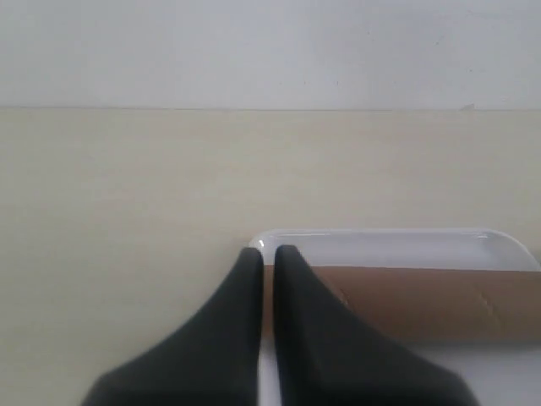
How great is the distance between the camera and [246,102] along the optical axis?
0.670 meters

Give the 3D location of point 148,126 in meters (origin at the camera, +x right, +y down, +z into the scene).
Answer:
(-0.179, -0.086, 0.619)

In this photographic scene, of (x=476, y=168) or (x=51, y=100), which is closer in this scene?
(x=476, y=168)

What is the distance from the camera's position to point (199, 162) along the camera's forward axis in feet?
1.752

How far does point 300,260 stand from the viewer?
0.340 ft

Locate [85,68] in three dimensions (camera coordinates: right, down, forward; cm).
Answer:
(-27.8, -17.5, 63.6)

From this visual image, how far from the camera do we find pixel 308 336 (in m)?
0.070

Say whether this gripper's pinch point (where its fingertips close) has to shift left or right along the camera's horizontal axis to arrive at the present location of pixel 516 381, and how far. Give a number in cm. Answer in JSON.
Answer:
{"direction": "right", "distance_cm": 16.9}

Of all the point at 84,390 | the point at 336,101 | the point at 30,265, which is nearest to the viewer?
the point at 84,390

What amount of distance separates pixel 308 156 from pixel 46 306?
342 millimetres

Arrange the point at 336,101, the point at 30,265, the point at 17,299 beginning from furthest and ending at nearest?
the point at 336,101
the point at 30,265
the point at 17,299

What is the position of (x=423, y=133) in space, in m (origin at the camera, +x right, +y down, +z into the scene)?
(0.227, -0.075, 0.613)

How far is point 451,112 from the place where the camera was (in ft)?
2.219

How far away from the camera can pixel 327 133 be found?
24.08 inches

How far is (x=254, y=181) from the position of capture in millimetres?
498

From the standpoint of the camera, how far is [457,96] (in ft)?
2.202

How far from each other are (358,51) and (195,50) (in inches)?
9.62

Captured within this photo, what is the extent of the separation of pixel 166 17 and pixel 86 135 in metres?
0.202

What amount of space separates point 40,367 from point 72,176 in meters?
0.262

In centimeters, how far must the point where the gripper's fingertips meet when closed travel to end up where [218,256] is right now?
27.7

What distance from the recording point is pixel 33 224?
1.395 ft

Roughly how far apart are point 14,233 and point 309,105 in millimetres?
446

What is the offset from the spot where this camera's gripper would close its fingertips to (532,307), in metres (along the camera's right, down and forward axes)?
(0.180, 0.053, 0.169)

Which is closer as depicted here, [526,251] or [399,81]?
[526,251]

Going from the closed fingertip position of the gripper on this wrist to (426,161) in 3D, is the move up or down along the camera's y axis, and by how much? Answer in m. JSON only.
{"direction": "up", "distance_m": 0.061}

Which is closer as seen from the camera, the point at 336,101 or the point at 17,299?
the point at 17,299

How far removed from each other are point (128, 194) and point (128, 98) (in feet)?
0.818
